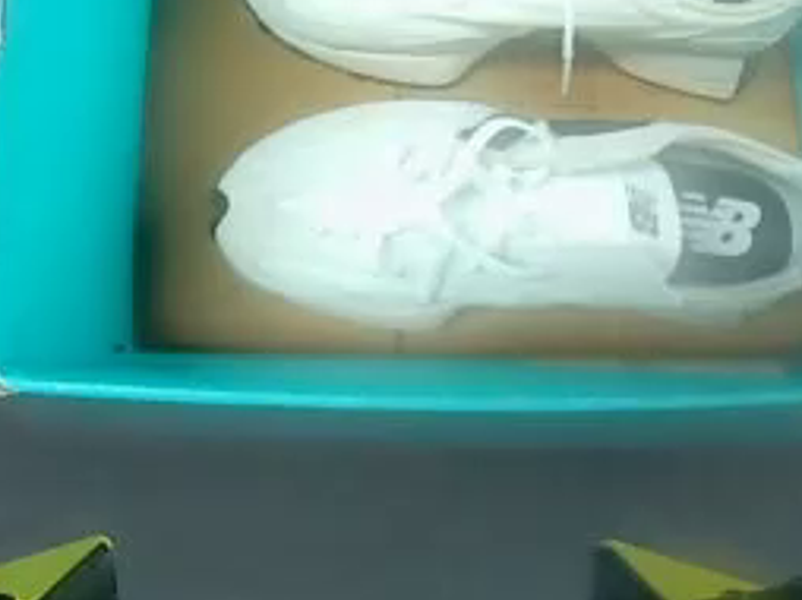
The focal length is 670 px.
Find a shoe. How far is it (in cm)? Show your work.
Location: (396, 216)
Endpoints: (541, 124), (541, 304)
Size in the image = 304 - 124 = 180 px
Actual size ≈ 7.4 cm
Depth = focal length · actual size / size in the image = 670 · 7.4 / 180 = 27.5 cm
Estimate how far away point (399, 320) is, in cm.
30.0
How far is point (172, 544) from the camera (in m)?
0.35
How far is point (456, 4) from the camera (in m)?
0.27
